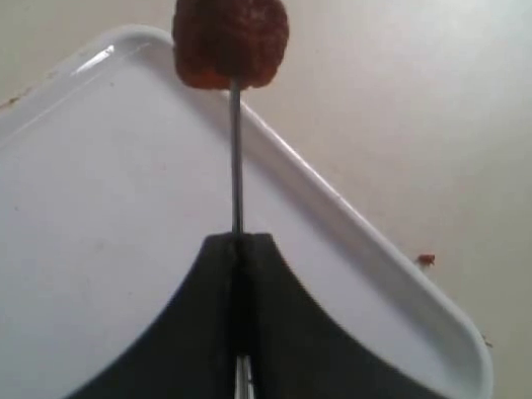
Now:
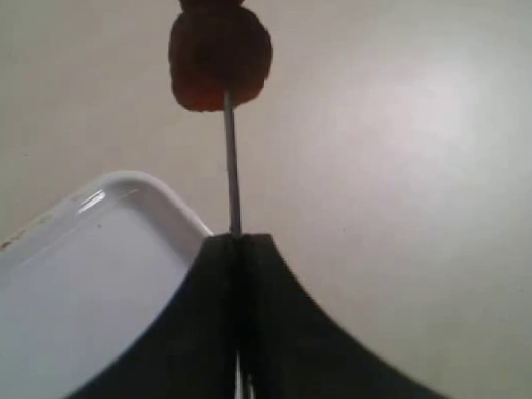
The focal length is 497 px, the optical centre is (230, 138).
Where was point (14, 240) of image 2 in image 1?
[21, 96]
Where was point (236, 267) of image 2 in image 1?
on the gripper
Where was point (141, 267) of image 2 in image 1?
[156, 125]
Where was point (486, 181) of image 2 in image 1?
[531, 35]
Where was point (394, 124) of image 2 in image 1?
out of view
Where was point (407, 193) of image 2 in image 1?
[443, 49]
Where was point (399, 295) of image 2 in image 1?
[428, 152]
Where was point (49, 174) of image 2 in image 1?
[51, 29]
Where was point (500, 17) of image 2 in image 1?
out of view
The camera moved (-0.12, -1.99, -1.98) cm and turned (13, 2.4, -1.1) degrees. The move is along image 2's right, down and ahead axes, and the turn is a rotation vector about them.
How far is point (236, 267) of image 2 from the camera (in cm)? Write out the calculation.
Same point in image 1: it moves with the camera, so can't triangulate
Depth by eye ≈ 10.2 cm
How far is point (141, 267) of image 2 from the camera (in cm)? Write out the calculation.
Same point in image 1: (156, 125)
Lens distortion: small
With the camera's turn undone = (156, 125) rotated by (-13, -2.4, 1.1) degrees = (132, 238)
Parallax in y = 238 - 267 = -29 px
Pixels from centre = 238 - 138 = 100 px
Depth = (focal length × move down - pixels from centre × move ahead) / parallax = (497 × (-1.99) - 100 × (-1.98)) / (-29) = (-989.03 - (-198)) / (-29) = -791.03 / (-29) = 27.3 cm
